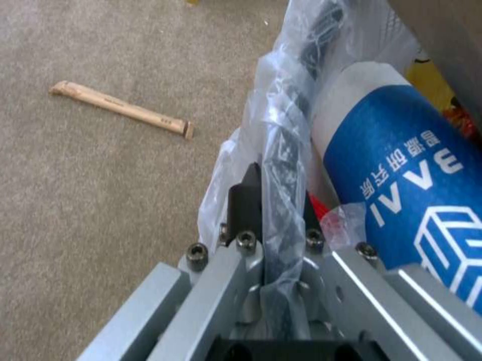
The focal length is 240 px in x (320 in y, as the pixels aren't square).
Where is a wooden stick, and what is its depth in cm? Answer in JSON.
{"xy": [71, 89], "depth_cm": 43.3}
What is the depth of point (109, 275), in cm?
34.5
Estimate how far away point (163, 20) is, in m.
0.565
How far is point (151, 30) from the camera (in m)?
0.545
